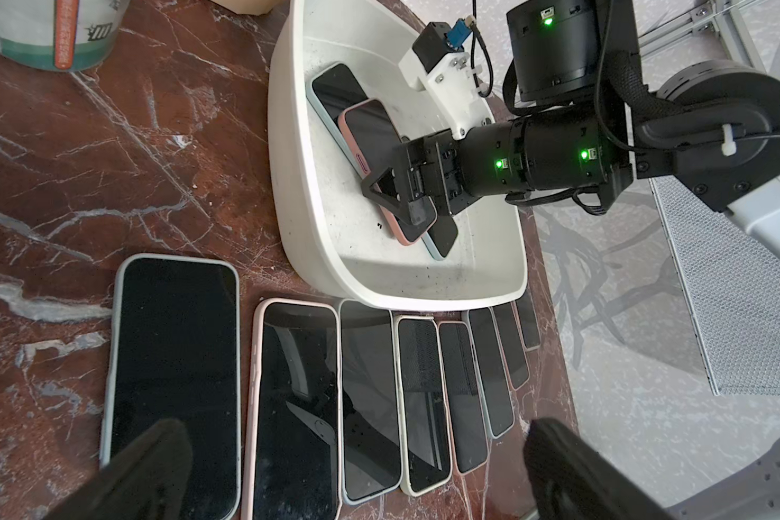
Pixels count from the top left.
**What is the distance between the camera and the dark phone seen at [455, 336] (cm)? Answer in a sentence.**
From where the picture was taken, the dark phone seen at [455, 336] is about 43.1 centimeters away.

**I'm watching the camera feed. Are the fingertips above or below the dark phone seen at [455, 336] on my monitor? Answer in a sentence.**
In the picture, the fingertips are below the dark phone seen at [455, 336].

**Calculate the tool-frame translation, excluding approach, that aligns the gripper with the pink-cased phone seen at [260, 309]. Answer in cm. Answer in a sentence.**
The sideways and vertical offset from the gripper's axis to the pink-cased phone seen at [260, 309] is 7.0 centimeters to the left and 7.5 centimeters down.

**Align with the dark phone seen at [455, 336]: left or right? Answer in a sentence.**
To center on the dark phone seen at [455, 336], the arm must translate right.

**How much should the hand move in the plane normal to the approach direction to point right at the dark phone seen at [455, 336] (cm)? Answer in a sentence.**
To center the dark phone seen at [455, 336] on the tool axis, the gripper moves 12.0 centimeters to the right and 20.7 centimeters down.

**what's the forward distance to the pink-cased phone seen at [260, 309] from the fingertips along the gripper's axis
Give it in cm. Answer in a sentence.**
Measured along the approach axis, the fingertips are short of the pink-cased phone seen at [260, 309] by 14.9 centimeters.

